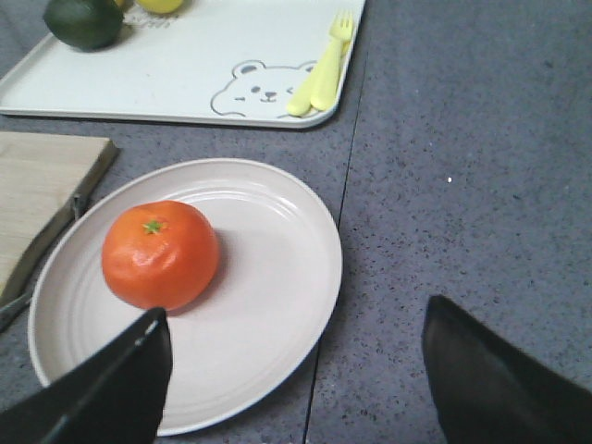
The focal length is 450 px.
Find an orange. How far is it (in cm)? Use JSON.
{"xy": [161, 250], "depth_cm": 26.9}
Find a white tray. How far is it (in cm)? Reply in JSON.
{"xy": [173, 67], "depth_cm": 49.5}
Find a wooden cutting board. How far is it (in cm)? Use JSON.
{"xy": [50, 171], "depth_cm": 38.9}
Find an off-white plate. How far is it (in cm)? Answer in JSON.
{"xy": [243, 337], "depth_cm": 28.3}
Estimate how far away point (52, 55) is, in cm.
54.4
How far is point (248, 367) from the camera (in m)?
0.268
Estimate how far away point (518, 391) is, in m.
0.072
